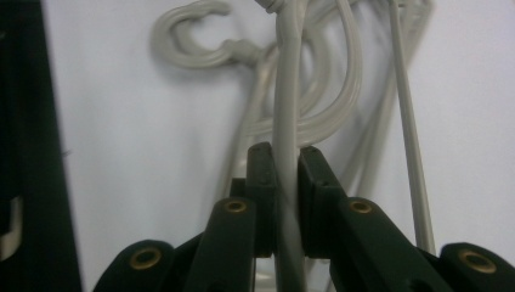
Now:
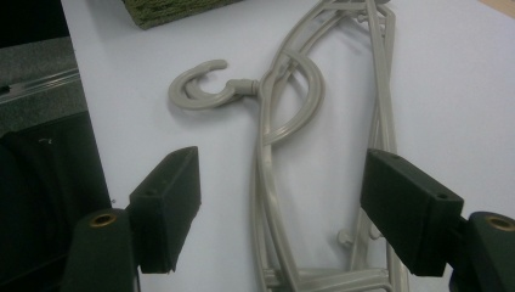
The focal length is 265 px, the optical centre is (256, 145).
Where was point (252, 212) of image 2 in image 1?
[216, 201]
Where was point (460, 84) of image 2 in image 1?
[462, 112]
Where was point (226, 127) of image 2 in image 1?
[211, 95]
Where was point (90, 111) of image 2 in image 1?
[48, 27]
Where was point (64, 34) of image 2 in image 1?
out of view
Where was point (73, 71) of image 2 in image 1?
out of view
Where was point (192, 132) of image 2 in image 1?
[171, 91]
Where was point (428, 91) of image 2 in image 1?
[429, 111]
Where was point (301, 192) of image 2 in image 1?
hidden
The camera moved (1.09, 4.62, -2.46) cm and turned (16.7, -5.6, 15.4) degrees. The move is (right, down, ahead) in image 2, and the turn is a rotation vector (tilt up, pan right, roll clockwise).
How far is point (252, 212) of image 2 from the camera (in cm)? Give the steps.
Match in image 1: (216, 201)
Lens distortion: small
With the camera's turn undone = (216, 201) rotated by (-16.7, 5.6, -15.4) degrees = (268, 294)
Parallax in y = 294 − 212 = 82 px
Pixels from centre = 294 − 145 = 149 px
Depth = (focal length × move down − pixels from centre × move ahead) / parallax = (265 × 4.62 − 149 × (-2.46)) / 82 = (1224.3 − (-366.54)) / 82 = 1590.84 / 82 = 19.4 cm
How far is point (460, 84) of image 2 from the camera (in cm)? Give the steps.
Match in image 1: (462, 112)
Lens distortion: small
With the camera's turn undone = (462, 112) rotated by (-16.7, 5.6, -15.4) degrees = (494, 129)
Parallax in y = 129 − 84 = 45 px
Pixels from centre = 129 − 145 = -16 px
Depth = (focal length × move down − pixels from centre × move ahead) / parallax = (265 × 4.62 − (-16) × (-2.46)) / 45 = (1224.3 − 39.36) / 45 = 1184.94 / 45 = 26.3 cm
